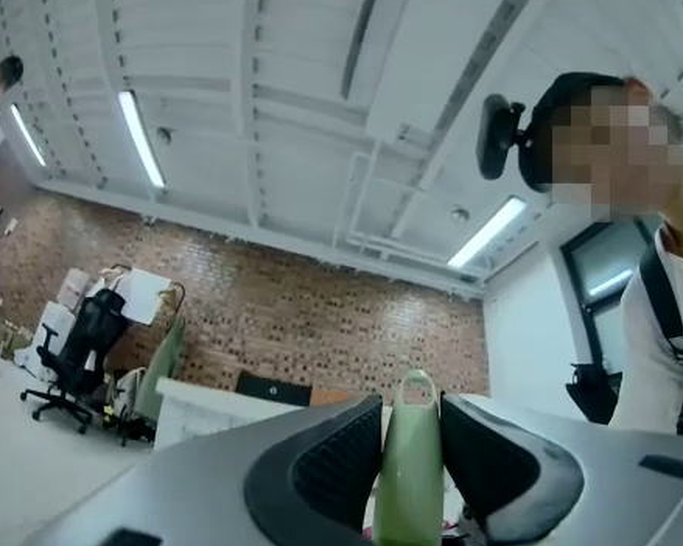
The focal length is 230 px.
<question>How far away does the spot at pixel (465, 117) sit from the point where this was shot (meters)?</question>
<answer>Somewhere near 1.480 m.</answer>
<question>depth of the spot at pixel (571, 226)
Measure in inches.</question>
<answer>It's about 71.5 in away.</answer>
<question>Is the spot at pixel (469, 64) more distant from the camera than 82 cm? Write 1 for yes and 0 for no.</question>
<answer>1</answer>
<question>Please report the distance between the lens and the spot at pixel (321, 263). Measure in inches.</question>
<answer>I'd say 123.2 in.</answer>
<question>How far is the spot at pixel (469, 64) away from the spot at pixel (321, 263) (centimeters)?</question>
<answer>Approximately 263.2 cm.</answer>
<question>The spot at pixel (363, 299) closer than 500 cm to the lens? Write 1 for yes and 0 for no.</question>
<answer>1</answer>
